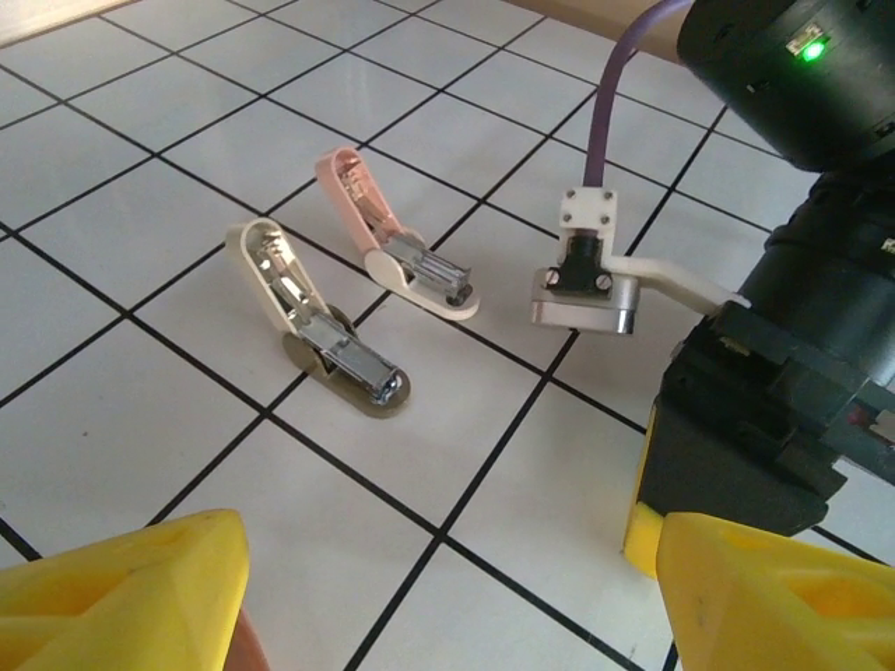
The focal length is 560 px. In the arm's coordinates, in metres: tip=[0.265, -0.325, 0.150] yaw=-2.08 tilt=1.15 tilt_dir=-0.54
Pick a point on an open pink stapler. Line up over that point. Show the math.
Open pink stapler: at (406, 259)
Going straight down, the gripper lands: below the picture
Gap right in the picture ≈ -0.015 m
Gap up in the picture ≈ 0.191 m
Picture right, in the arm's axes = (cos(yaw), sin(yaw)) = (cos(-2.08), sin(-2.08)) = (-0.487, -0.873)
Picture up, in the arm's axes = (-sin(yaw), cos(yaw)) = (0.873, -0.487)
Move = gap right × picture right + gap up × picture up = -0.015 × (-0.487, -0.873) + 0.191 × (0.873, -0.487) = (0.174, -0.080) m
Goal = tip + move = (0.265, -0.325) + (0.174, -0.080) = (0.439, -0.405) m
Distance to move = √(0.174² + (-0.080)²) = 0.192 m
Already lined up (within 0.02 m)? 0.192 ≥ 0.02, so no
